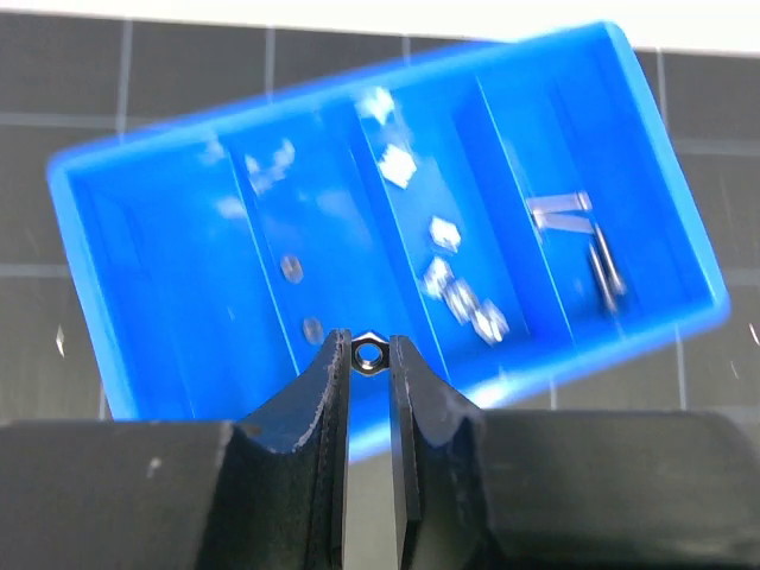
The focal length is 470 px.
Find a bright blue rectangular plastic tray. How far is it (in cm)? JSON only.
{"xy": [181, 214], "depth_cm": 32.3}
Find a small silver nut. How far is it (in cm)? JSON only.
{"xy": [460, 297], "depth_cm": 33.7}
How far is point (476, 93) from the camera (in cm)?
30.3
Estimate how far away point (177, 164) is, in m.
0.273
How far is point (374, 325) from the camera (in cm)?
33.1
